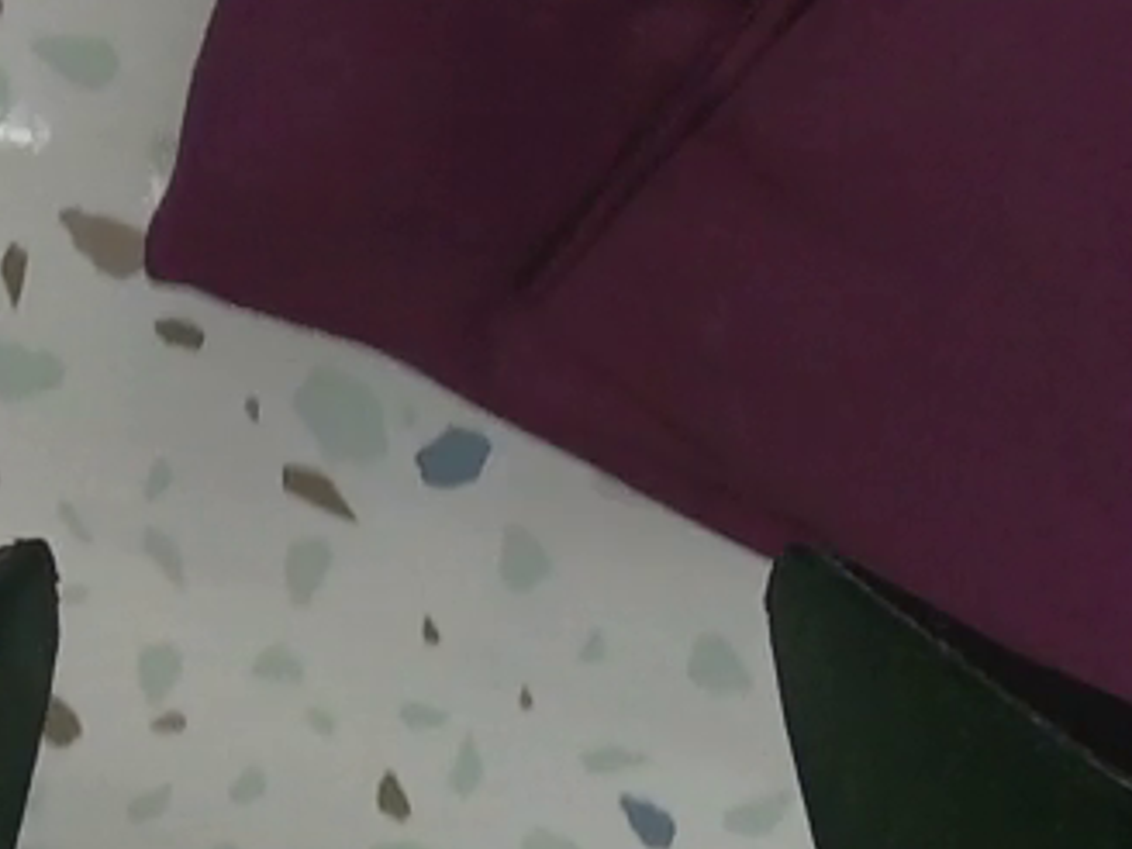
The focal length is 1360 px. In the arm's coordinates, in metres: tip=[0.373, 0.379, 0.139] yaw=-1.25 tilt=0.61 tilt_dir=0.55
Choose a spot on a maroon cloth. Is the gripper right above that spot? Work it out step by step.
Maroon cloth: at (867, 43)
Spot straight below the gripper: (507, 356)
Error right in the image ~ 0.056 m
Error up in the image ~ 0.054 m
Image right, in the arm's axes = (cos(yaw), sin(yaw)) = (cos(-1.25), sin(-1.25)) = (0.315, -0.949)
Image up, in the arm's axes = (-sin(yaw), cos(yaw)) = (0.949, 0.315)
Move = error right * image right + error up * image up = 0.056 * (0.315, -0.949) + 0.054 * (0.949, 0.315) = (0.069, -0.036) m
Target = tip + move = (0.373, 0.379) + (0.069, -0.036) = (0.442, 0.343) m
Length of the move = sqrt(0.069**2 + (-0.036)**2) = 0.078 m
Lined up (within 0.02 m)? 0.078 >= 0.02, so no
